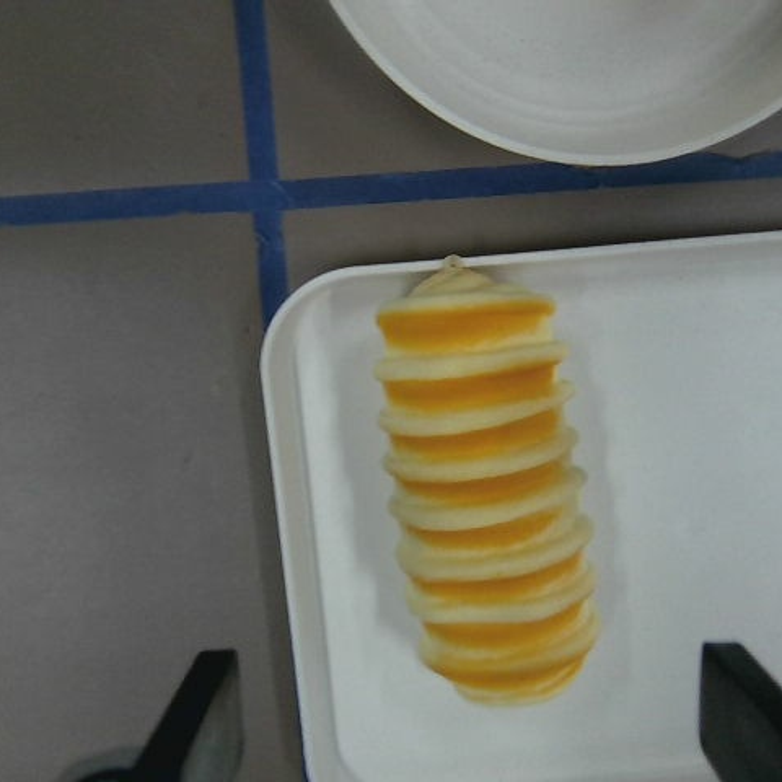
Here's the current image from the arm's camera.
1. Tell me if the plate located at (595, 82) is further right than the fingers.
Yes
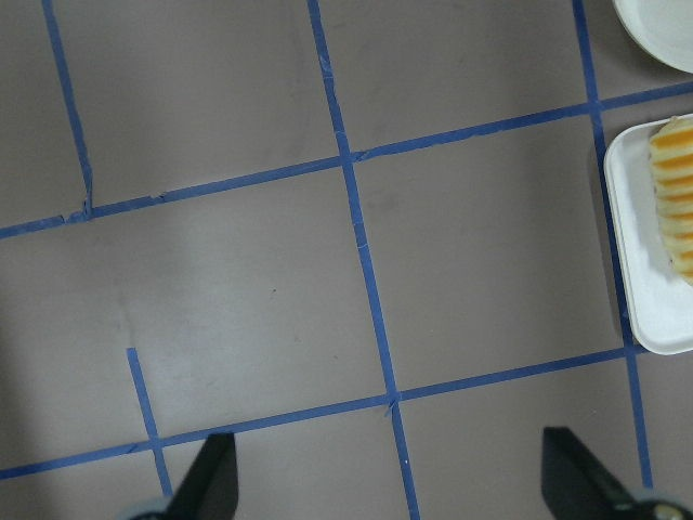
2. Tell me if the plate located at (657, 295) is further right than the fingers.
Yes
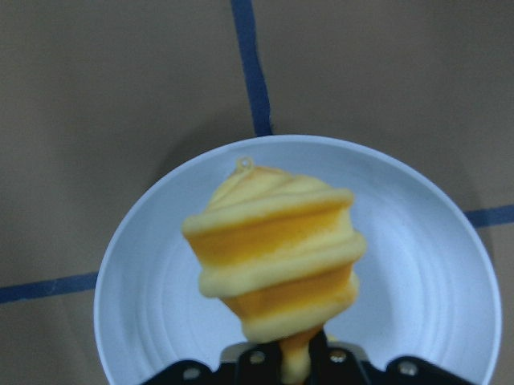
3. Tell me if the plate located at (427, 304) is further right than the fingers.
Yes
